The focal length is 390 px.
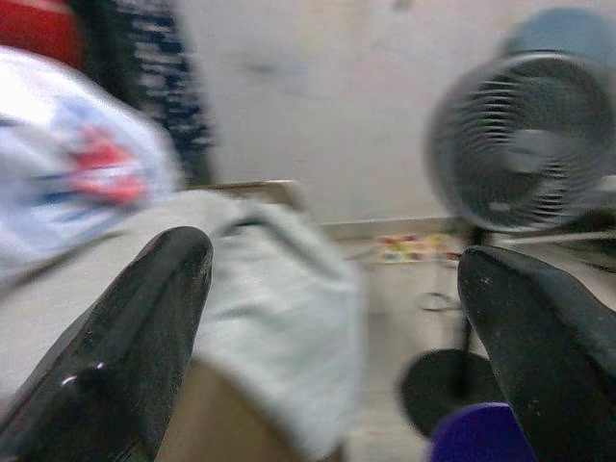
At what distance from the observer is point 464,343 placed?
860 mm

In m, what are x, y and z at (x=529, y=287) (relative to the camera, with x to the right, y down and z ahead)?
(0.040, 0.010, 0.072)

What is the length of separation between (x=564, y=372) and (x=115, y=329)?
0.234 feet

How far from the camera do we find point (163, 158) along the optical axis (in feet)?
1.422

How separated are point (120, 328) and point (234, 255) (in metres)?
0.226

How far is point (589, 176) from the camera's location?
0.577 m

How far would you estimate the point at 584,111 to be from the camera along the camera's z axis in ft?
1.800

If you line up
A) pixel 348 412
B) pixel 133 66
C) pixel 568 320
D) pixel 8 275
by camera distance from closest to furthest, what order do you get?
pixel 568 320
pixel 8 275
pixel 348 412
pixel 133 66

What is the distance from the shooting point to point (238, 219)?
1.050 feet

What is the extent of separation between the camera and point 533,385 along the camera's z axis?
0.071 m

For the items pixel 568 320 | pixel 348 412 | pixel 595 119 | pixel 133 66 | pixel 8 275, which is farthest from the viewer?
pixel 133 66

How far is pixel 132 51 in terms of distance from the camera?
2.860ft

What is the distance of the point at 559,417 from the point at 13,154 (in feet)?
1.030

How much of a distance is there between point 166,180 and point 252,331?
9.95 inches

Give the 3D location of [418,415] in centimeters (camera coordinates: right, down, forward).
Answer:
(24.7, 42.9, 91.2)

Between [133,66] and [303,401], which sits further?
[133,66]

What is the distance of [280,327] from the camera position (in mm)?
259

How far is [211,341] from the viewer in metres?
0.232

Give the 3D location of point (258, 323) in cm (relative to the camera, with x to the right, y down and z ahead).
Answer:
(-3.5, 5.9, 25.2)

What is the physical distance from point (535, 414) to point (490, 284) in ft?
0.088

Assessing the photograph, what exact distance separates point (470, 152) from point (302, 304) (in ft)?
1.375

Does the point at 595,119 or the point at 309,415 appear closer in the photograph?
the point at 309,415
